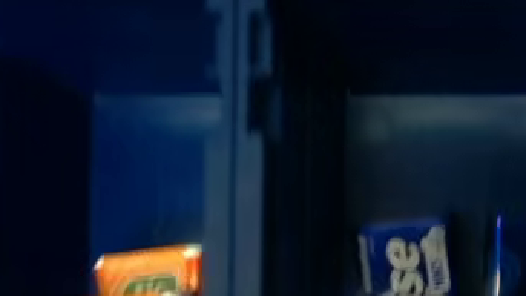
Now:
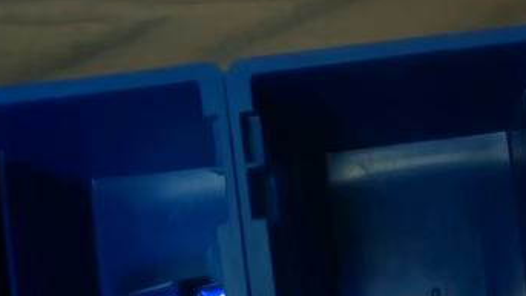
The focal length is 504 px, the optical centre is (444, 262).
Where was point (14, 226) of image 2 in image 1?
[311, 125]
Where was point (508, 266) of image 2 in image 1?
out of view
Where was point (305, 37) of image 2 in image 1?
out of view
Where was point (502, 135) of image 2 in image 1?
out of view
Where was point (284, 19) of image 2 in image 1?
out of view
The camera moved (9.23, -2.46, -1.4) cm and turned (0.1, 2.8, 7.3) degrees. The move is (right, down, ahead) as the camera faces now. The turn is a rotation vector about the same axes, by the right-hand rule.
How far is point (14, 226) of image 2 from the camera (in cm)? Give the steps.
Match in image 1: (311, 125)
Lens distortion: too large to triangulate
Estimated depth ≈ 17.1 cm
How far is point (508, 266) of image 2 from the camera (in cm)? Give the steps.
Match in image 1: out of view, so can't triangulate
Estimated depth ≈ 21.7 cm
